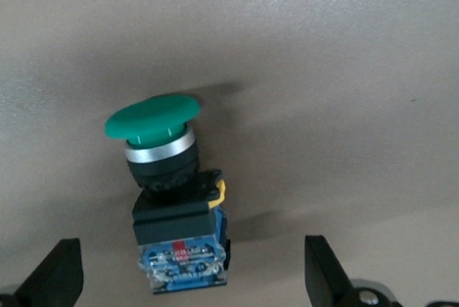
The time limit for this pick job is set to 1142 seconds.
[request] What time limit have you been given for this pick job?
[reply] The time limit for this pick job is 1142 seconds.
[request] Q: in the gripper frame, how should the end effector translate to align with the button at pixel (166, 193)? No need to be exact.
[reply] Left: 0 in / up: 1 in
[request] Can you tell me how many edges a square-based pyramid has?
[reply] Eight edges
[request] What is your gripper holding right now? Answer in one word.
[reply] Nothing
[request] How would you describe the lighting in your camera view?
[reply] Dim, with soft shadows
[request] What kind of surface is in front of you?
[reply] It is a plain, smooth, greyish-beige surface.
